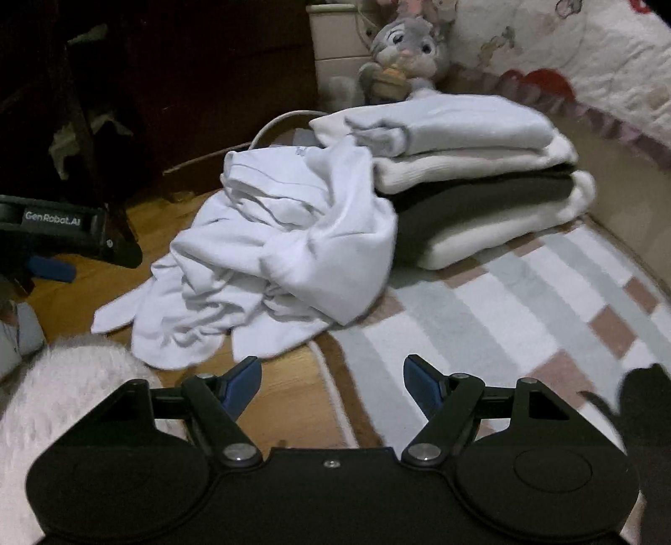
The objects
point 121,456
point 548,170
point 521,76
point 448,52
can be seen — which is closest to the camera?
point 121,456

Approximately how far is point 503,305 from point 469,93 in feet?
1.960

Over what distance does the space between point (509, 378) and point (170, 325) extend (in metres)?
0.383

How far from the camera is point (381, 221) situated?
0.296 m

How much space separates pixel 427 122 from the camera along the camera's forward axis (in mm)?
268

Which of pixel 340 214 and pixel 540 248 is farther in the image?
pixel 540 248

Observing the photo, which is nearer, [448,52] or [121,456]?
[121,456]

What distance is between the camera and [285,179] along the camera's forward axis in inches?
14.39

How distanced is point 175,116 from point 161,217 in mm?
210

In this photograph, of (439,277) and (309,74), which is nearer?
(439,277)

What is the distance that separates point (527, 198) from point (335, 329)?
0.309 meters

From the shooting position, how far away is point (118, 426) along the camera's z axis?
0.185ft

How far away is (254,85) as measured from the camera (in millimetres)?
495

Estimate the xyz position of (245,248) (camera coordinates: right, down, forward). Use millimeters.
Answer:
(-89, -45, 317)

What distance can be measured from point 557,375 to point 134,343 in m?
0.489

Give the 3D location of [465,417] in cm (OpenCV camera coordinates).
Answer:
(3.4, 3.2, 6.9)

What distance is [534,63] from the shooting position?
405 millimetres

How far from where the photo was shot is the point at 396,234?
321 millimetres

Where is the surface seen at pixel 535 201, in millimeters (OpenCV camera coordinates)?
(286, -127, 358)

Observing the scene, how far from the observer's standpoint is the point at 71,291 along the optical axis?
0.442 metres

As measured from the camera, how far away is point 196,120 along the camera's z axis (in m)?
0.499

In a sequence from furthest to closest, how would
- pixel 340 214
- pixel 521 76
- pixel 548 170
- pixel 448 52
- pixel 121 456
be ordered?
pixel 448 52 > pixel 521 76 > pixel 548 170 > pixel 340 214 > pixel 121 456

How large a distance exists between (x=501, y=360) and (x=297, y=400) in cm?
21.0
